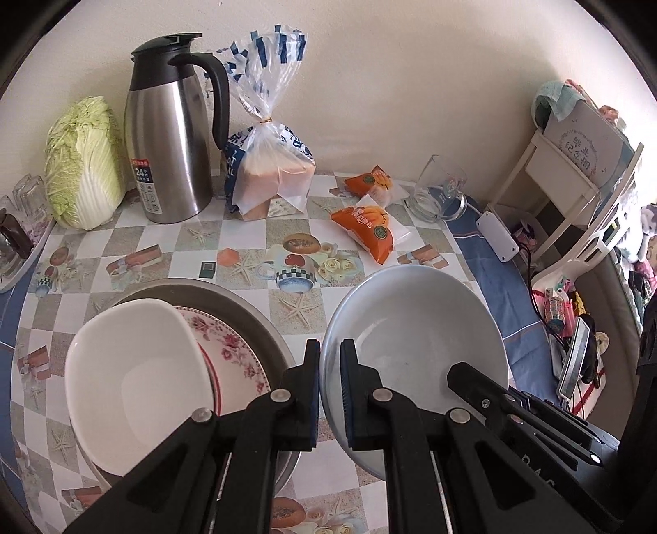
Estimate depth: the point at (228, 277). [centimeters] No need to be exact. The camera is separated from the point at (228, 277) by 30 centimeters.
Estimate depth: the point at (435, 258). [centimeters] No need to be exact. The camera is separated from the point at (435, 258) by 40 centimeters.
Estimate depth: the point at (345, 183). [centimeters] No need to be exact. The camera is separated from the point at (345, 183) by 44 centimeters.
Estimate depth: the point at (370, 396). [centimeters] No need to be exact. The camera is separated from the point at (370, 396) by 8 centimeters.
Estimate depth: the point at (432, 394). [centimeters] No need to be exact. The camera is separated from the point at (432, 394) by 14 centimeters.
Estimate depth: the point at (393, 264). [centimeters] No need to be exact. The camera is separated from the point at (393, 264) by 37 centimeters.
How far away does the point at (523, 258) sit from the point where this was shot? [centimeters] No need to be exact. The point at (523, 258) is at a depth of 49 centimeters.
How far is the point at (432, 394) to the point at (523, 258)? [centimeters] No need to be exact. From the point at (432, 394) to the point at (523, 258) it is 56 centimeters.
